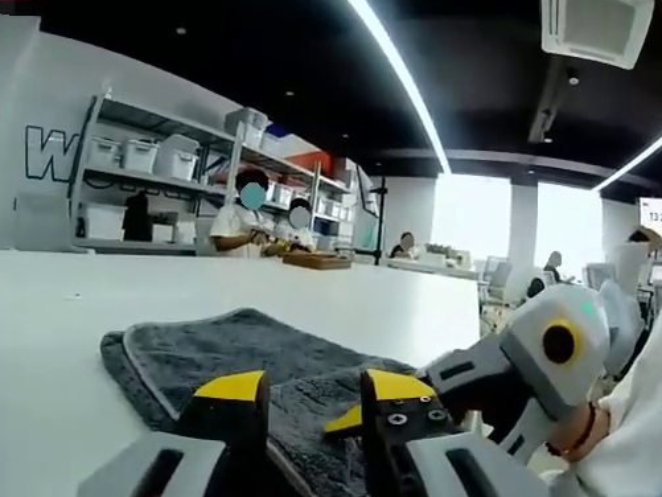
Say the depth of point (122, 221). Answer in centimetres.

~189.1 cm

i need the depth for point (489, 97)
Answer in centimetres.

~280.0 cm

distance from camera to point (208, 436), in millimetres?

~62 mm

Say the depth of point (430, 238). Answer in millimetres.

~5804 mm

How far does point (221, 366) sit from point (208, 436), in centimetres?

~20.0 cm

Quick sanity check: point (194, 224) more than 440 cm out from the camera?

No

